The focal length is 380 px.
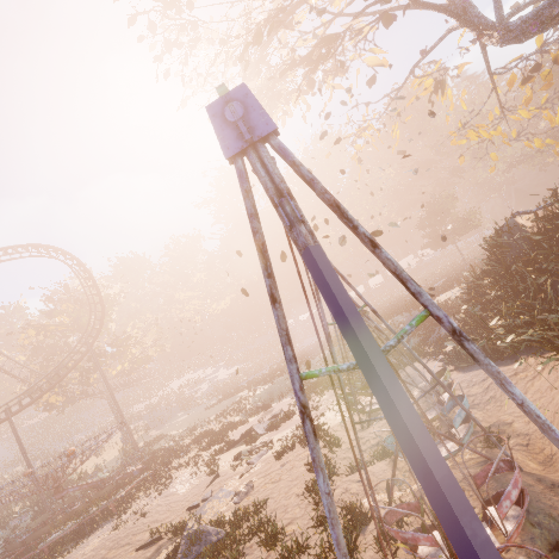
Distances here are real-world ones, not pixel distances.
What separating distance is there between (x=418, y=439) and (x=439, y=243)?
47772 mm

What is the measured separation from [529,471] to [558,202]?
972 cm

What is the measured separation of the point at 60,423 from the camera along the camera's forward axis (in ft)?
233

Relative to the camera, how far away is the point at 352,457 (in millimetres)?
12731

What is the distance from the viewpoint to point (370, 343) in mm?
1816

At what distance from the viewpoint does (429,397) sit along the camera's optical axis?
1444cm

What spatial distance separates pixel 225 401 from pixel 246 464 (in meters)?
23.5

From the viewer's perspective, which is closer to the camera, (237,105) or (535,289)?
(237,105)

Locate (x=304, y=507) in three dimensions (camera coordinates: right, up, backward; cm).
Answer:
(68, -636, -1050)

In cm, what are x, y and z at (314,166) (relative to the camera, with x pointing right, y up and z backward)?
(691, 2294, -7833)

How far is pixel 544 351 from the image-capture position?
471 inches

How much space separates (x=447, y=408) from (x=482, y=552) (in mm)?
9932

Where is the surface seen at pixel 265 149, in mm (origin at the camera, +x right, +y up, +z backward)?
(-105, 912, -2712)

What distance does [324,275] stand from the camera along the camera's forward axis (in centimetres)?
209

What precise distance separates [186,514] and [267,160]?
1627cm

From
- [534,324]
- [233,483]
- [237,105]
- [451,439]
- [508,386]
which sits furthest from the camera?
[233,483]

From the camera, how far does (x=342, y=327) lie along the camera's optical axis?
1.93 meters

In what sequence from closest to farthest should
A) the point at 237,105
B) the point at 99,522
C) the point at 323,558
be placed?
the point at 237,105 < the point at 323,558 < the point at 99,522

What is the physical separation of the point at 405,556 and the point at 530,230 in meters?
11.9

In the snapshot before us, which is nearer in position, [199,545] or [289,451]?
[199,545]

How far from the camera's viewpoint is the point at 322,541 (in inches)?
310

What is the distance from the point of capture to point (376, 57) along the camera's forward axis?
18.9 m

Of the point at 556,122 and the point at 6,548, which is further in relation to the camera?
the point at 556,122
